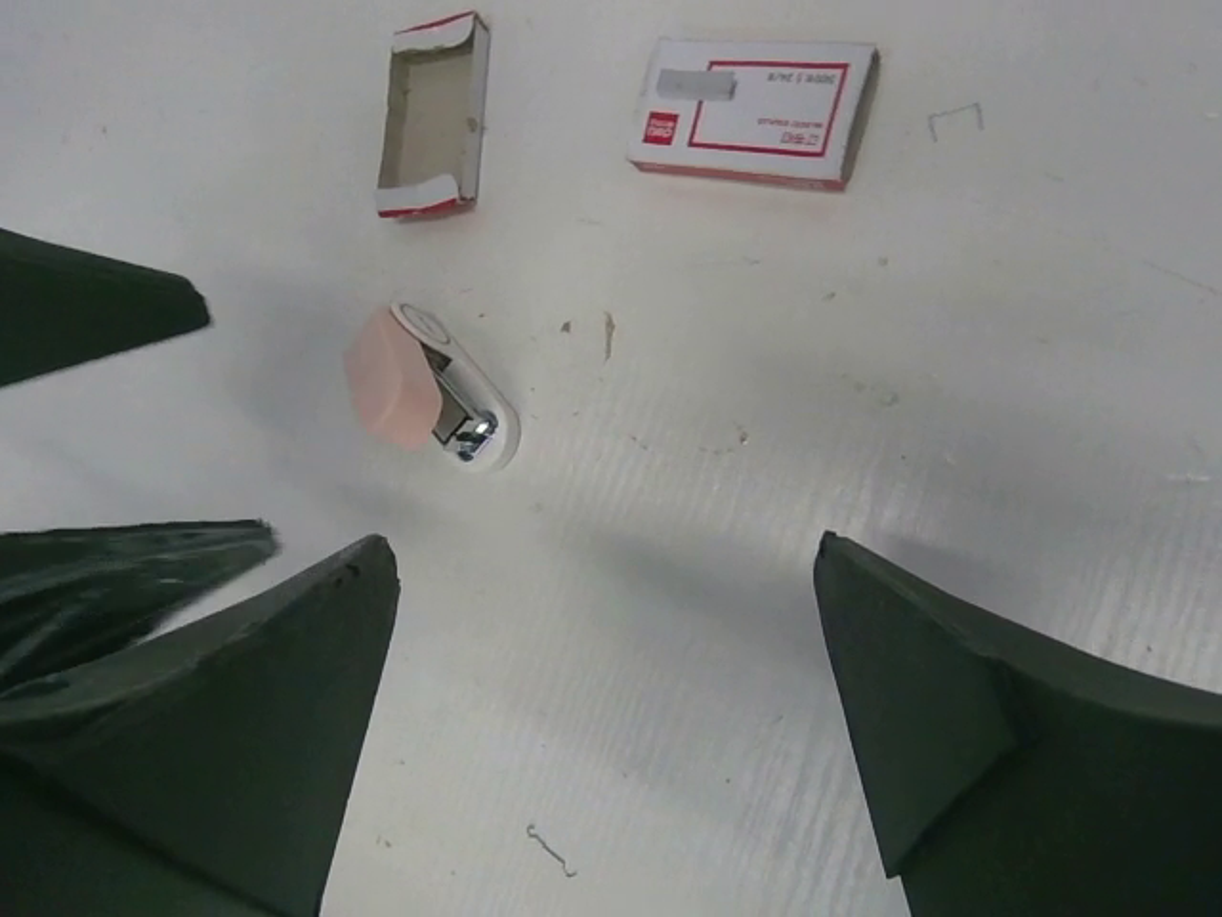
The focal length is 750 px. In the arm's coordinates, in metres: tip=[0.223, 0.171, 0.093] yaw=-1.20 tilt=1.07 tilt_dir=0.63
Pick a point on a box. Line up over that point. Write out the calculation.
Box: pixel (753, 113)
Spot straight below the gripper: (723, 554)
Gap right in the image ~ 0.016 m
Gap up in the image ~ 0.128 m
Image right, in the arm's axes = (cos(yaw), sin(yaw)) = (cos(-1.20), sin(-1.20)) = (0.362, -0.932)
Image up, in the arm's axes = (-sin(yaw), cos(yaw)) = (0.932, 0.362)
Move = gap right * image right + gap up * image up = 0.016 * (0.362, -0.932) + 0.128 * (0.932, 0.362) = (0.125, 0.031) m
New position = tip + move = (0.223, 0.171) + (0.125, 0.031) = (0.348, 0.202) m
Length of the move = sqrt(0.125**2 + 0.031**2) = 0.129 m
Already lined up (within 0.02 m)? 0.129 >= 0.02, so no
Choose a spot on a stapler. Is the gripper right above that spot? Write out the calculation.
Stapler: pixel (430, 381)
Spot straight below the gripper: (723, 554)
Gap right in the image ~ -0.089 m
Gap up in the image ~ 0.056 m
Image right, in the arm's axes = (cos(yaw), sin(yaw)) = (cos(-1.20), sin(-1.20)) = (0.362, -0.932)
Image up, in the arm's axes = (-sin(yaw), cos(yaw)) = (0.932, 0.362)
Move = gap right * image right + gap up * image up = -0.089 * (0.362, -0.932) + 0.056 * (0.932, 0.362) = (0.020, 0.103) m
New position = tip + move = (0.223, 0.171) + (0.020, 0.103) = (0.243, 0.274) m
Length of the move = sqrt(0.020**2 + 0.103**2) = 0.105 m
Lined up (within 0.02 m)? 0.105 >= 0.02, so no
